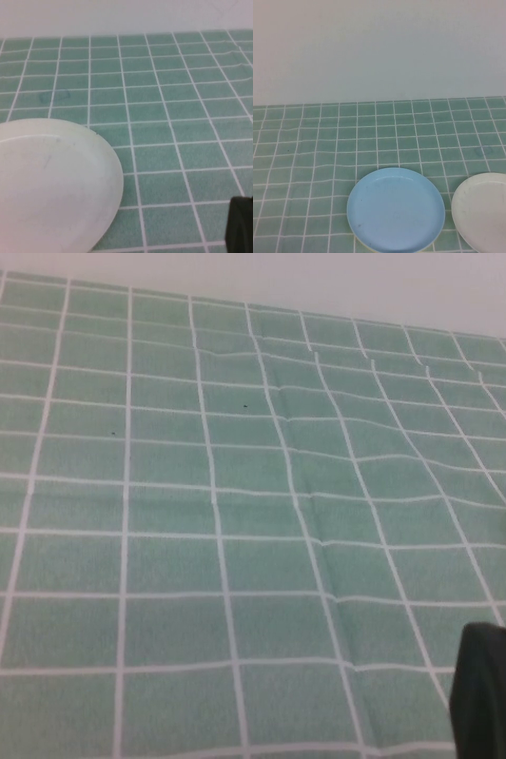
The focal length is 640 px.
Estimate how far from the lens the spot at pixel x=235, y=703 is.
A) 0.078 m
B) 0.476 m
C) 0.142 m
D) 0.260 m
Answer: D
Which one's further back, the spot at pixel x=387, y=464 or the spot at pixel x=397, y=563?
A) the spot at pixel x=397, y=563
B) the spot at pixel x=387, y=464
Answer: B
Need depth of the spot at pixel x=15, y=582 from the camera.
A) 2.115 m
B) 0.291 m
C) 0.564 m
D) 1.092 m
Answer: B
